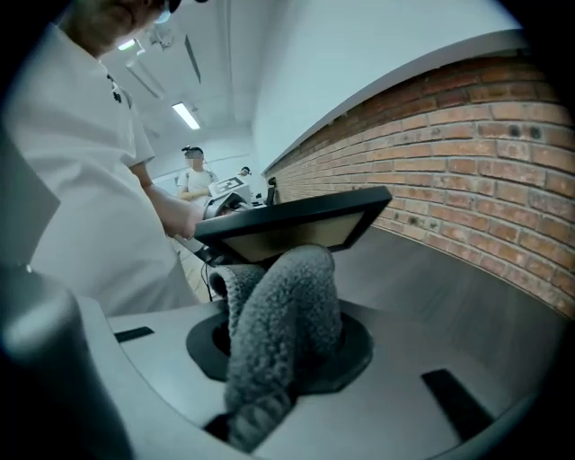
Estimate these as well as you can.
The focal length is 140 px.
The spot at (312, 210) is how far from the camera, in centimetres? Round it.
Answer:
9 cm
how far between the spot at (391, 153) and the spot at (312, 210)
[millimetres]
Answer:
720 mm
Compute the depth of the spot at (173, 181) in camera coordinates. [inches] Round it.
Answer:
128 in
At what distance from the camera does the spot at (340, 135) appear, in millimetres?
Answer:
794 mm
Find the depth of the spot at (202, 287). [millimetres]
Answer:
1575 mm
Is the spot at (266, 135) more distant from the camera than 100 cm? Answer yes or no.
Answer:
yes
